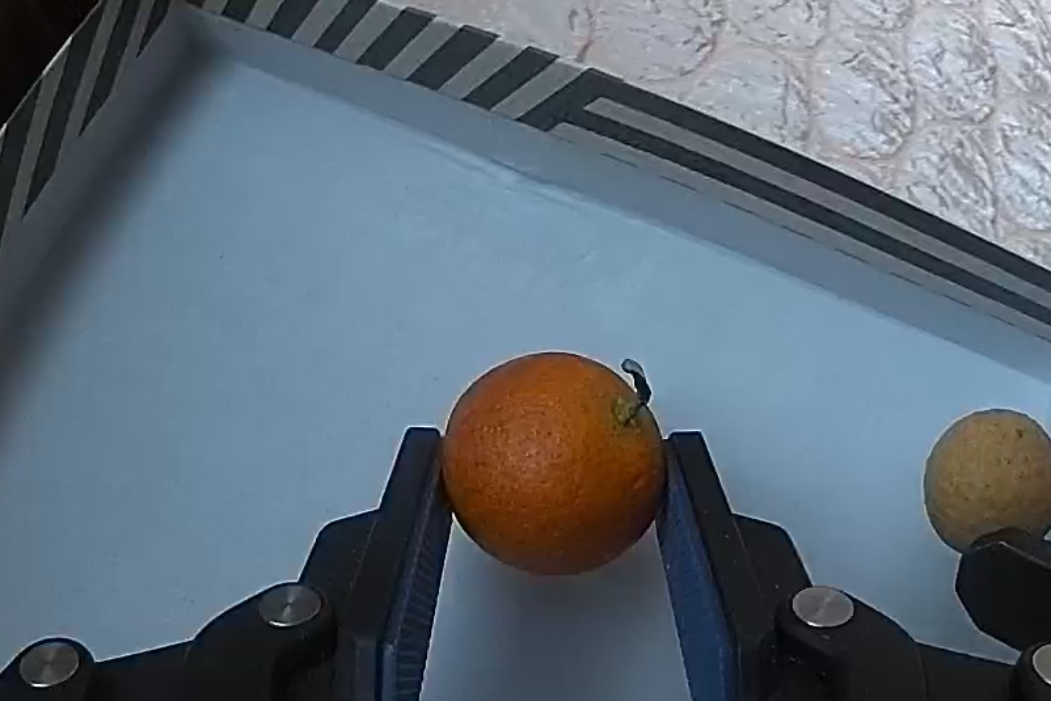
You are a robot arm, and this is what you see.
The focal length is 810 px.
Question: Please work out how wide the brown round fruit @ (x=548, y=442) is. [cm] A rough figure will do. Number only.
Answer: 3

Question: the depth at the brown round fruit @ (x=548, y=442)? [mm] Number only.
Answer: 102

